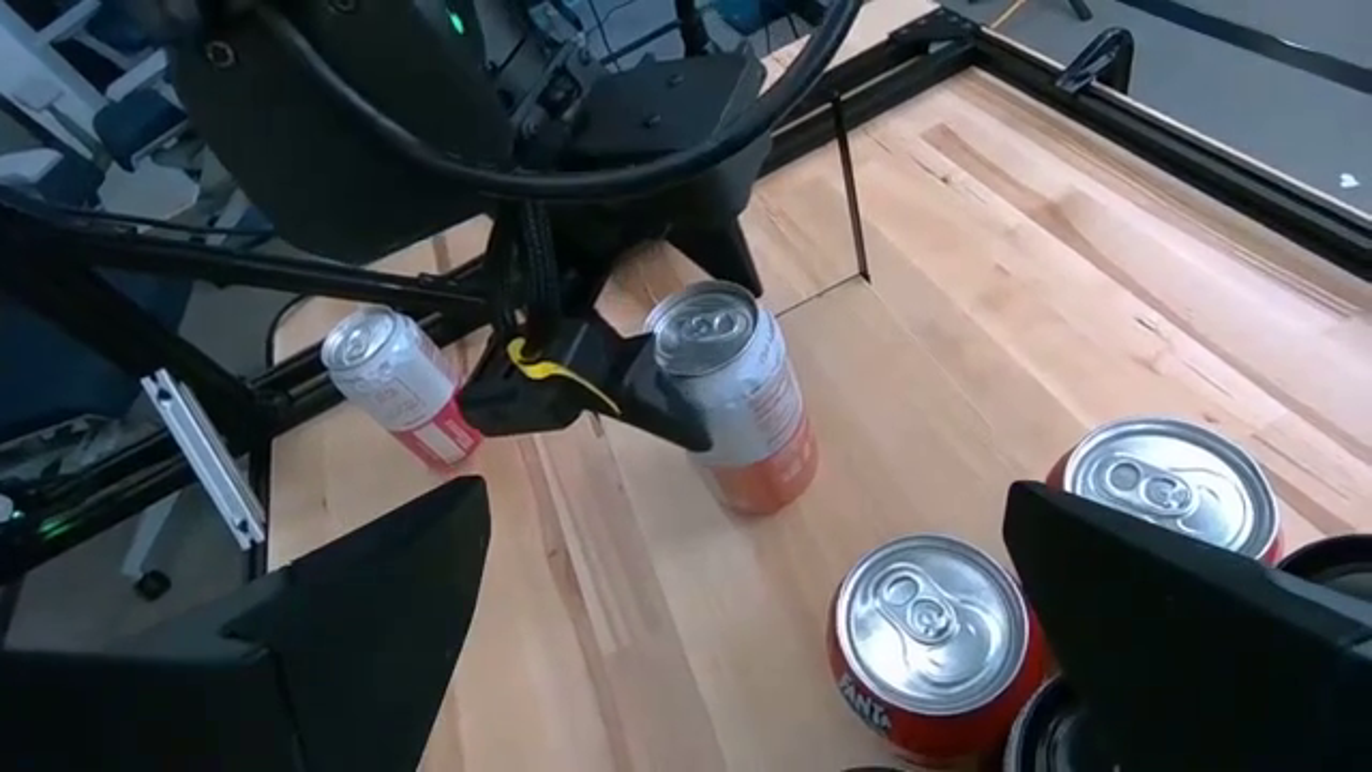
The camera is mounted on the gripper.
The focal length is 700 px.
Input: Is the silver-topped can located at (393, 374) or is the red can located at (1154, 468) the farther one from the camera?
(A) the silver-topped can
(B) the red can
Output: A
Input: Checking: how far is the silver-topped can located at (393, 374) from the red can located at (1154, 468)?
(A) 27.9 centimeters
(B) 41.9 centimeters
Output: B
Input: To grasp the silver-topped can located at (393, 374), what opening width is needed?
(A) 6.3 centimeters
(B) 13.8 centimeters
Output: A
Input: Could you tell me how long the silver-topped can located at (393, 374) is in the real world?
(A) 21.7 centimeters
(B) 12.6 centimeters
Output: B
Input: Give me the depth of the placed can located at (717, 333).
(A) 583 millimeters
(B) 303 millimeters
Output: B
